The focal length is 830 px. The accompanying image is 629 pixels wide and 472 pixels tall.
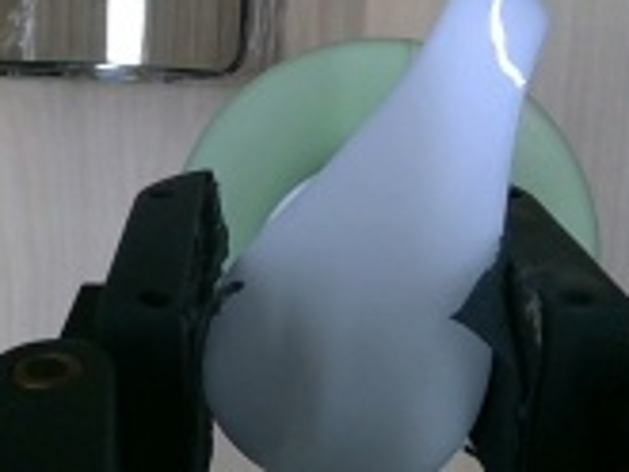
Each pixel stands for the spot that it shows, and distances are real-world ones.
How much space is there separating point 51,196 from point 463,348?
32.7 centimetres

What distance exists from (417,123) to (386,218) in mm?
12

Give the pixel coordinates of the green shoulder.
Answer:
[242, 123]

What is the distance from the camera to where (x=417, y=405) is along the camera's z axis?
3.74 inches

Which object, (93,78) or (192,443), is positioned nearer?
(192,443)

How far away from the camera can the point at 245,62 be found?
0.296m

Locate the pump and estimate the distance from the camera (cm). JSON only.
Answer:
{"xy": [383, 295], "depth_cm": 9.4}

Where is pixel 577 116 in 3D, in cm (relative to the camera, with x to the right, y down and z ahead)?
(10.7, -5.0, 34.6)

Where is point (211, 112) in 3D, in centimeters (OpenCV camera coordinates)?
(-4.7, -5.6, 37.0)

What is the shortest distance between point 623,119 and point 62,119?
0.247 meters

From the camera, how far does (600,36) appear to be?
34.1 centimetres

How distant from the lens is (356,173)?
0.096 m

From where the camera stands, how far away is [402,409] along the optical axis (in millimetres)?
95

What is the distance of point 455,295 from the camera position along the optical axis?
0.094 meters

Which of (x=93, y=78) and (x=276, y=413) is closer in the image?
(x=276, y=413)

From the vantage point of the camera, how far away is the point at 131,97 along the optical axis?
375mm

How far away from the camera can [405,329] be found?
3.71 inches

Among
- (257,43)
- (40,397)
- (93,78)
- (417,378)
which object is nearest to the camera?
(40,397)

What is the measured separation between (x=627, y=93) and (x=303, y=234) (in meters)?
0.283
